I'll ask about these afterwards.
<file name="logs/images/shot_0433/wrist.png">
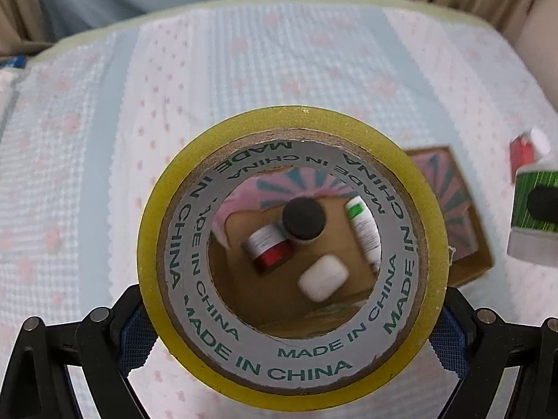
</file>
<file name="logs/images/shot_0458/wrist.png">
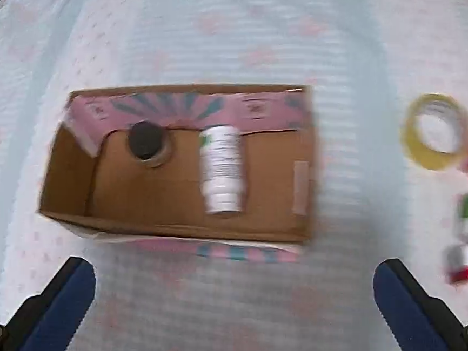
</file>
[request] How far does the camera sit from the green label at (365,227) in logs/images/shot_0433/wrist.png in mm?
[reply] ~348 mm
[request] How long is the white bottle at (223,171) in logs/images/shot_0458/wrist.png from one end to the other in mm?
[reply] ~107 mm
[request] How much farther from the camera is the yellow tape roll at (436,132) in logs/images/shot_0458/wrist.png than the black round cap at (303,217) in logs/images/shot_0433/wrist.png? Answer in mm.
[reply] 56 mm
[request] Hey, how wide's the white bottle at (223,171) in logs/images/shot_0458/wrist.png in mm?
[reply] ~50 mm
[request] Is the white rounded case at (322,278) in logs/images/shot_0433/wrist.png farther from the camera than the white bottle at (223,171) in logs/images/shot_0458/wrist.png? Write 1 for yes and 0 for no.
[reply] 0
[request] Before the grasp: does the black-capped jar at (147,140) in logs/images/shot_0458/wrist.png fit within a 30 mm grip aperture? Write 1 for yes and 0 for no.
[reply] 0
